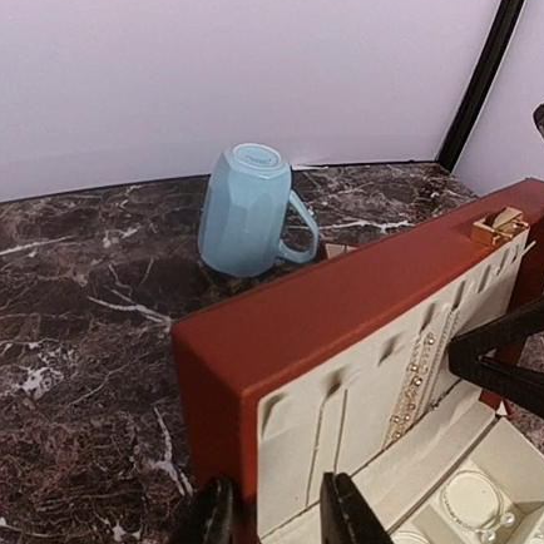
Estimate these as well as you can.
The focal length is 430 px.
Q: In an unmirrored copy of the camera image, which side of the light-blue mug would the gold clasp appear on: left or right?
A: Right
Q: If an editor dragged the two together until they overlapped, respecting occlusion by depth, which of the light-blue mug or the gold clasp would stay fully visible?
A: The gold clasp
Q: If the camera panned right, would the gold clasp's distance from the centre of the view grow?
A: No
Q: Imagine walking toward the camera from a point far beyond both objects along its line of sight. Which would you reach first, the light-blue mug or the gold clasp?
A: The light-blue mug
